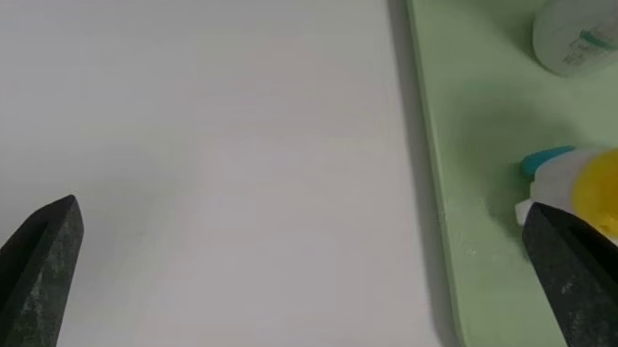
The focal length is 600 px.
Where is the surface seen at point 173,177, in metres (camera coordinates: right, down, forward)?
(-0.066, 0.002, 0.287)

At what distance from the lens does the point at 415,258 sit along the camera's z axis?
0.298 m

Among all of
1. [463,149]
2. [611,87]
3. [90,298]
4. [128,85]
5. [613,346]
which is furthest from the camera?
[611,87]

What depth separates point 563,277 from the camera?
113 mm

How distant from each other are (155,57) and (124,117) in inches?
1.36

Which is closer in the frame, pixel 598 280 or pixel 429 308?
pixel 598 280

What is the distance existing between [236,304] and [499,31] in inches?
7.78

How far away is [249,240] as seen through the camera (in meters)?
0.286

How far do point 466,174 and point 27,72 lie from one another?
8.84 inches

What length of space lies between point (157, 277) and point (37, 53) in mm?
126

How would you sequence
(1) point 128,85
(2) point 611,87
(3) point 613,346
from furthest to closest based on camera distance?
(2) point 611,87, (1) point 128,85, (3) point 613,346

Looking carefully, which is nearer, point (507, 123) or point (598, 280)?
point (598, 280)

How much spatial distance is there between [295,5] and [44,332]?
252 millimetres

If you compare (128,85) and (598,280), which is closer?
(598,280)

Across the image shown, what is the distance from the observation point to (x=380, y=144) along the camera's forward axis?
308 mm

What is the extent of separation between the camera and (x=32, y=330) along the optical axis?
3.47 inches

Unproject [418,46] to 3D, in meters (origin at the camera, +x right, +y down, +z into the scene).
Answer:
(0.054, -0.062, 0.311)

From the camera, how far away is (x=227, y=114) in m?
0.298

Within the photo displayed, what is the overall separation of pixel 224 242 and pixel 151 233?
0.035 m

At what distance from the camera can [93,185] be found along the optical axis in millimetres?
280

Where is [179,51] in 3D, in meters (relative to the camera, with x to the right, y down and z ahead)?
(-0.065, -0.061, 0.301)

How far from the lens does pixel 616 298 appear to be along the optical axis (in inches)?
3.79

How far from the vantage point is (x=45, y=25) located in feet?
0.961
